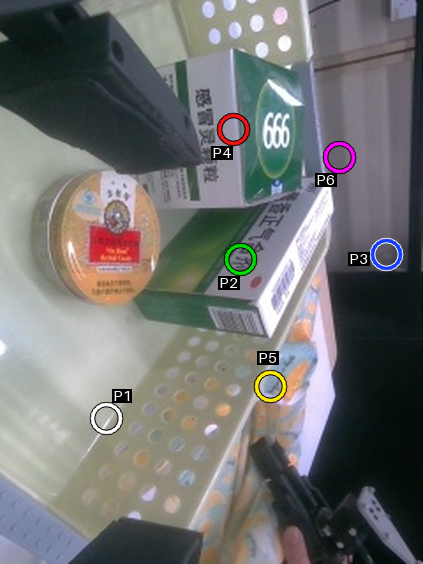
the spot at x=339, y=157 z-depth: 1.591 metres
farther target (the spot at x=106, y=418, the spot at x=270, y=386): The spot at x=270, y=386
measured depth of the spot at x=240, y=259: 0.232 metres
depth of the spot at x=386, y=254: 1.754 metres
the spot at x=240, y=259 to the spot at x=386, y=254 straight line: 1.715 metres
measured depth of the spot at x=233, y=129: 0.202 metres
